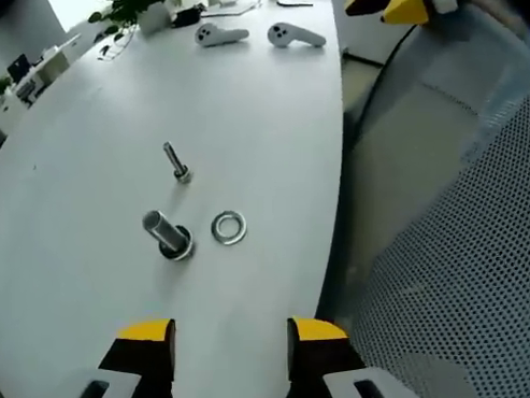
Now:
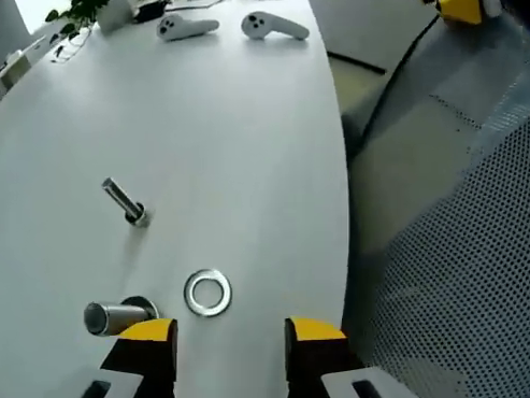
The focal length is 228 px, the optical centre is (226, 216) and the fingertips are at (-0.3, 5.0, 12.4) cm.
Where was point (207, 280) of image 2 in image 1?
[230, 219]
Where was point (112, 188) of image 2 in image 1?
[169, 148]
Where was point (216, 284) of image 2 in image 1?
[236, 221]
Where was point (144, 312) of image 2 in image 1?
[183, 238]
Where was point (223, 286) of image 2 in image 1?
[241, 222]
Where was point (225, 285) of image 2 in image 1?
[243, 222]
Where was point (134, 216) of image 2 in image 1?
[180, 173]
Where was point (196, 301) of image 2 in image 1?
[220, 232]
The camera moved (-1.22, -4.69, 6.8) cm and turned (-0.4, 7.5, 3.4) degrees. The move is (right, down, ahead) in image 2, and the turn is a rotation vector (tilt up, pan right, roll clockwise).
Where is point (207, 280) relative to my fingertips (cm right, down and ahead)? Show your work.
In image 1: (230, 219)
Lens distortion: small
Without the rotation = (230, 219) rotated by (0.4, -7.5, -3.4) degrees = (200, 218)
Disparity in y = 218 - 280 = -62 px
Pixels from centre = 218 - 216 = 2 px
Depth = (focal length × move down - pixels from centre × move ahead) / disparity = (228 × (-4.69) - 2 × 6.8) / (-62) = (-1069.32 - 13.6) / (-62) = -1082.92 / (-62) = 17.5 cm
Right of the camera = (x - centre x) × depth / focal length = (207 - 226) × 17.5 / 228 = -1.5 cm
Down from the camera = (y - centre y) × depth / focal length = (280 - 216) × 17.5 / 228 = 4.9 cm
From the fingertips = (right, down, depth) - fingertips = (-1.5, 4.9, 17.5) - (-0.3, 5.0, 12.4) = (-1.2, -0.1, 5.1) cm
Between the fingers? no
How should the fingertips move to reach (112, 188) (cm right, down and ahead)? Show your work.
In image 1: (169, 148)
Lens distortion: too large to triangulate
Estimated depth ≈ 14.0 cm
Right of the camera ≈ -7.7 cm
Down from the camera ≈ -1.9 cm
From the fingertips = (right, down, depth) - fingertips = (-7.7, -1.9, 14.0) - (-0.3, 5.0, 12.4) = (-7.4, -6.9, 1.6) cm
Between the fingers? no
